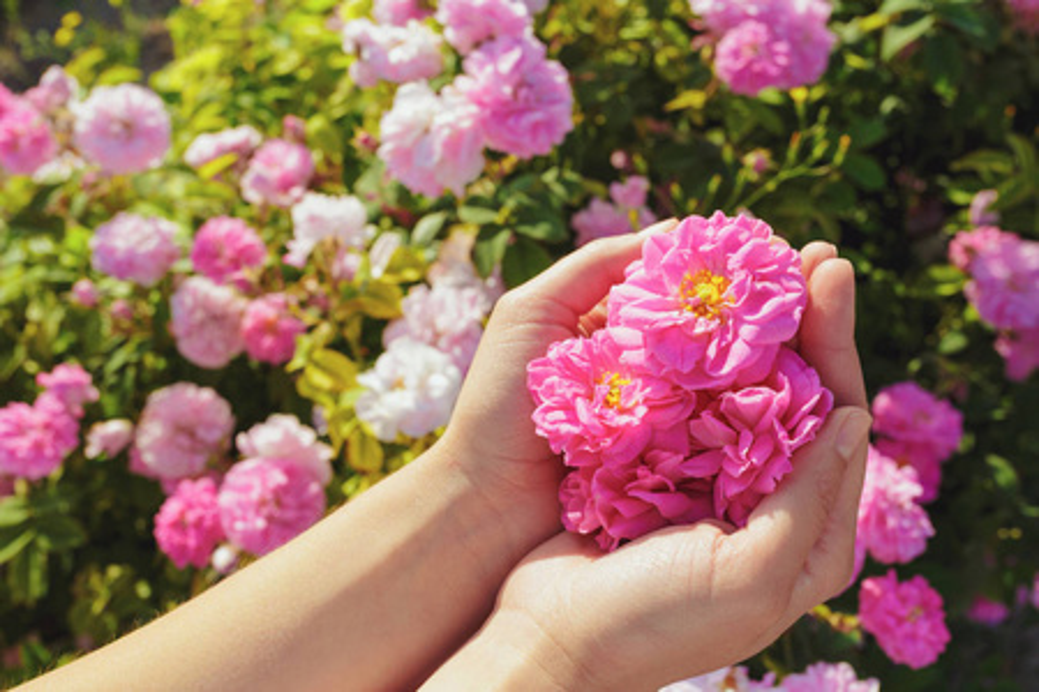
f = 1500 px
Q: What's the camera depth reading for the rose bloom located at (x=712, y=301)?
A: Roughly 53.5 cm.
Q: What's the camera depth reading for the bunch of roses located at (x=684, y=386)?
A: Roughly 53.4 cm.
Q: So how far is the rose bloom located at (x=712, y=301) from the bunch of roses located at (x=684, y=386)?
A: Roughly 3.2 cm.
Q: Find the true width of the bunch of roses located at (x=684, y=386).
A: Roughly 12.6 cm.
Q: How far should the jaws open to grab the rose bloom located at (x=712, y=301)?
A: Roughly 7.0 cm.
